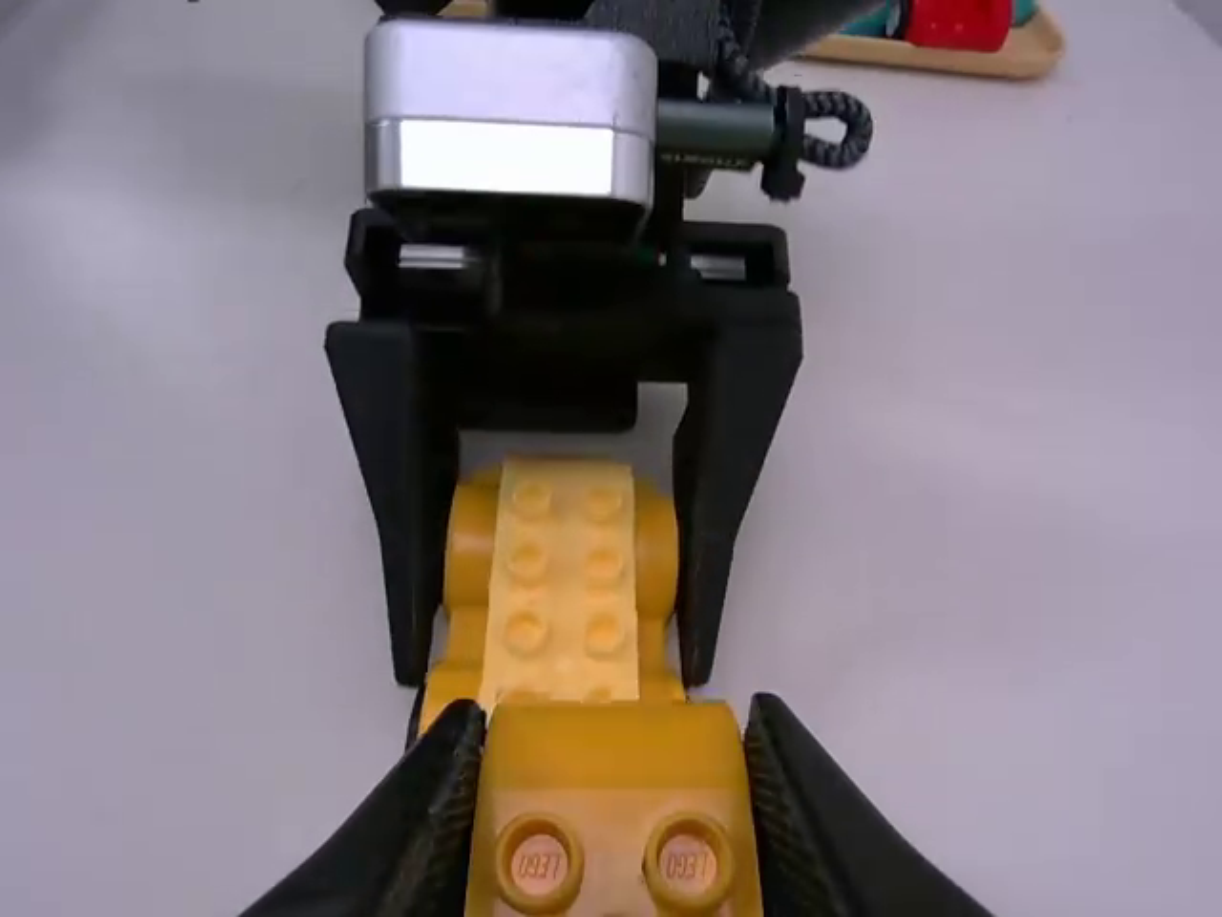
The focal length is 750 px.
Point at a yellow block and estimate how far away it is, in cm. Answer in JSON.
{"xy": [613, 812], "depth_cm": 8.3}
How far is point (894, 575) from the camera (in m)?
0.216
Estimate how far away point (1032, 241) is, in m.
0.319
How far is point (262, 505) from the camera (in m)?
0.211
